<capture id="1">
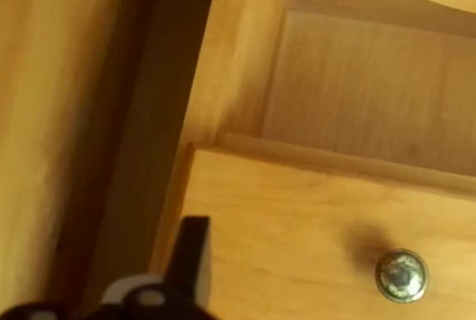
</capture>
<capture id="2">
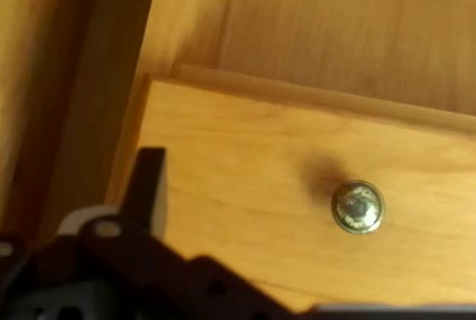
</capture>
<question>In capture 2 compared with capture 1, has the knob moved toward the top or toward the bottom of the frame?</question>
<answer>toward the top</answer>
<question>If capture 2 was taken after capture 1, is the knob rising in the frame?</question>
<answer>yes</answer>
